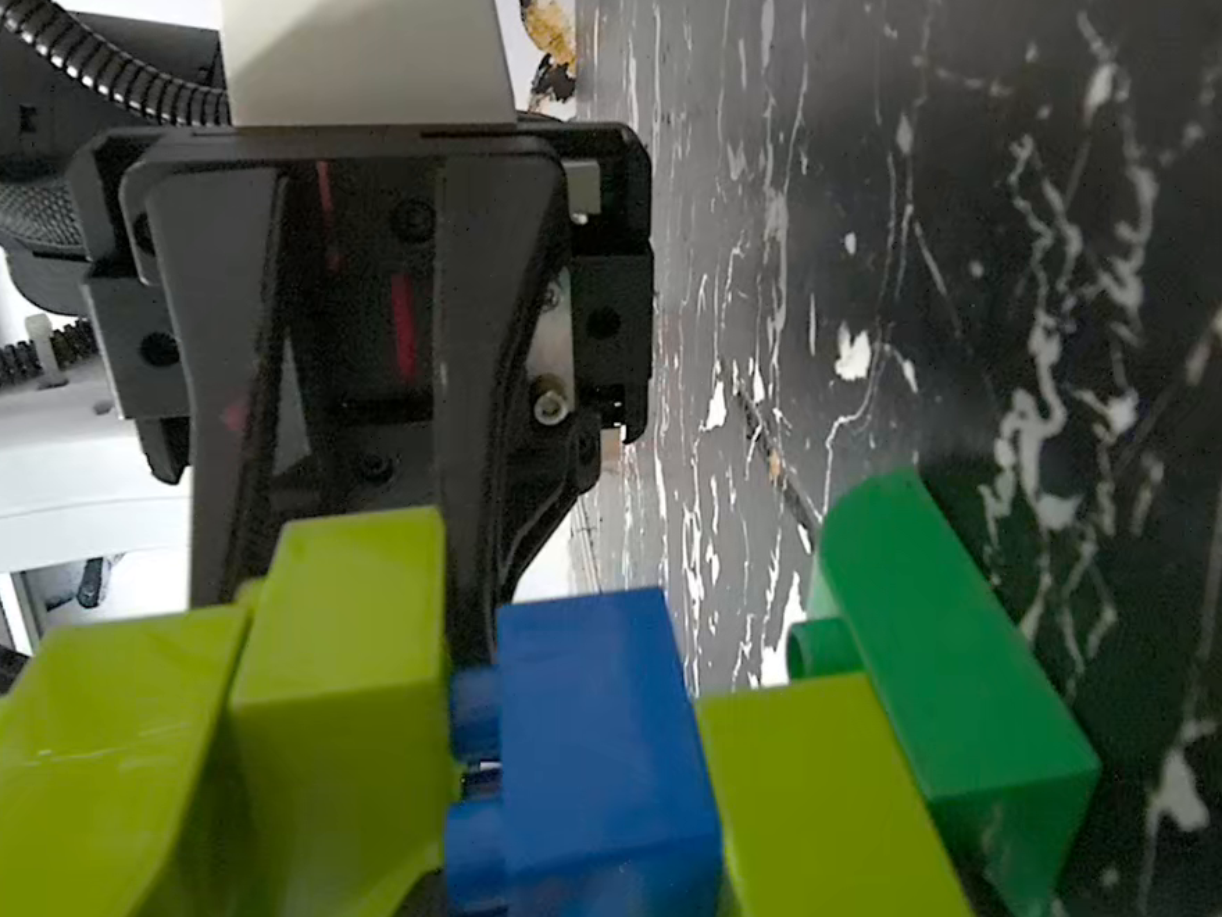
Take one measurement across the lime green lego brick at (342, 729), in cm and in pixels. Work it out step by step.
Physical span ≈ 1.8 cm
Opposite edges: (232, 736), (448, 723)
Span in the image = √((448 − 232)² + (736 − 723)²) = 216 px
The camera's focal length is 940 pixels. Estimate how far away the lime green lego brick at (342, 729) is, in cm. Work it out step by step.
Distance from the camera = focal length × physical span / span in the image = 940 × 1.8 / 216 = 7.8 cm
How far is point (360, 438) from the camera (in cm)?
15.2
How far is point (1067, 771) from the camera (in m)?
0.075
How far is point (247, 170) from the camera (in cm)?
13.7
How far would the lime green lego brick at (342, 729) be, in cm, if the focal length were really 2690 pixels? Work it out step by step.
Distance from the camera = focal length × physical span / span in the image = 2690 × 1.8 / 216 = 22.4 cm
